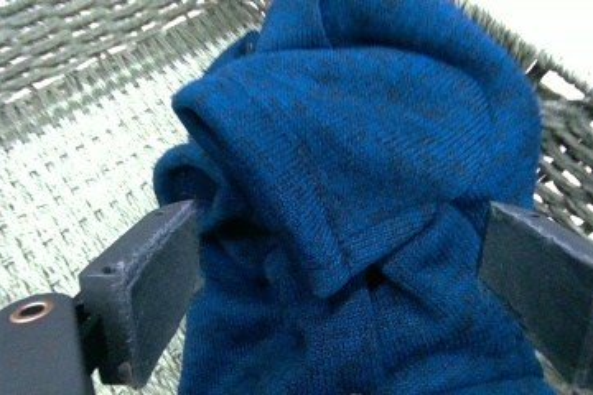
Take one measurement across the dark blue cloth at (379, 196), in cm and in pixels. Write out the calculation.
True span ≈ 15.6 cm
Edge pixels: (158, 196), (531, 196)
Apparent span = 531 - 158 = 373 px
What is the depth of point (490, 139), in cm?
11.4
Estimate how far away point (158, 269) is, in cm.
7.5
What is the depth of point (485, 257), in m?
0.09
